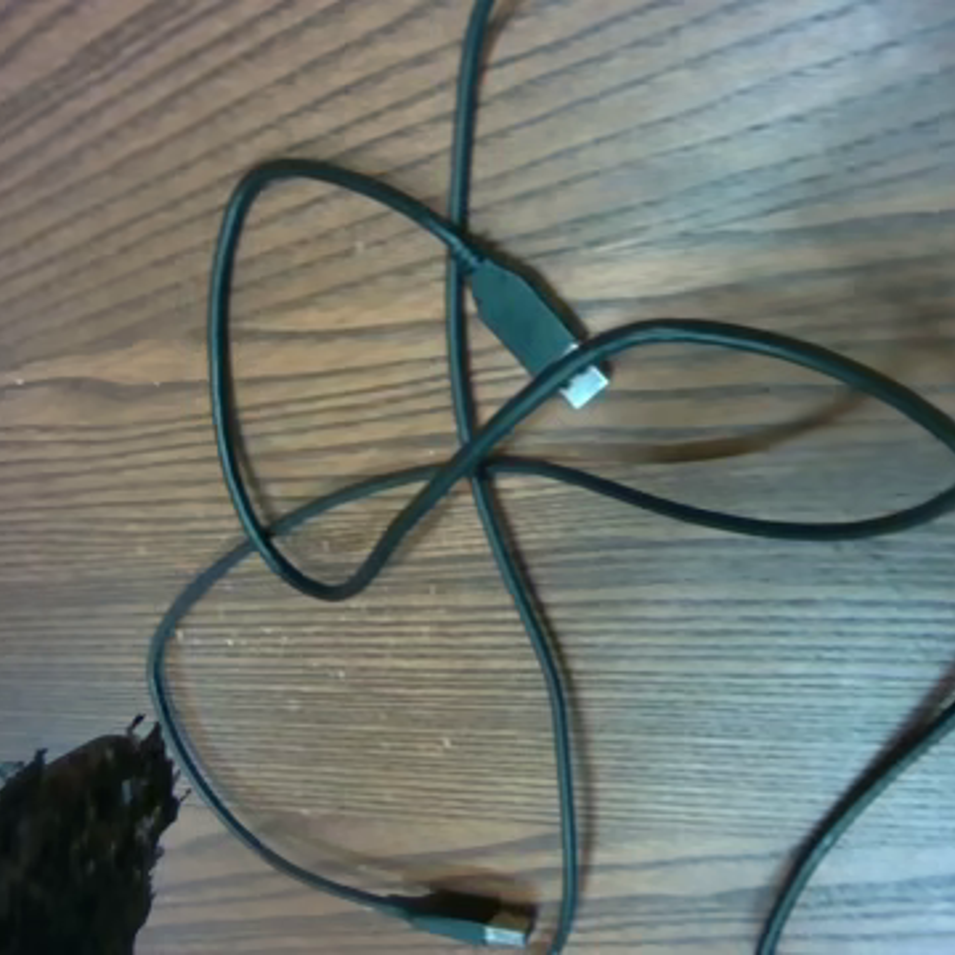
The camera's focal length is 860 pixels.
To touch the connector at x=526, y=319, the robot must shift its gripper 1.6 cm left, 1.9 cm up and 13.1 cm forward.
